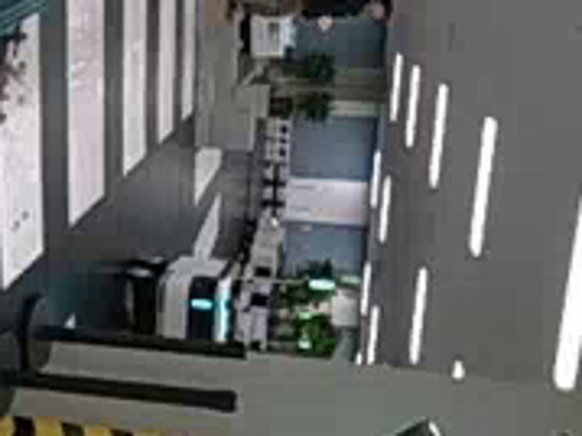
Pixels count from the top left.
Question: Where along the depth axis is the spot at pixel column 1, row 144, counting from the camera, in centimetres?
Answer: 238.6 cm

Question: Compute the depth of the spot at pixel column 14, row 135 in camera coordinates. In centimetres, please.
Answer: 248.4 cm

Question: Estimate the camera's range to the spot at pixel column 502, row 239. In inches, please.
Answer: 232.2 in

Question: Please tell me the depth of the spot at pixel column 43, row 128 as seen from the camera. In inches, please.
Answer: 109.2 in

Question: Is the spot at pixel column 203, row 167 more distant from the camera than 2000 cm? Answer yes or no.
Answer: no

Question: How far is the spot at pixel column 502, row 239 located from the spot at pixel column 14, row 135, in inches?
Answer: 171.3 in

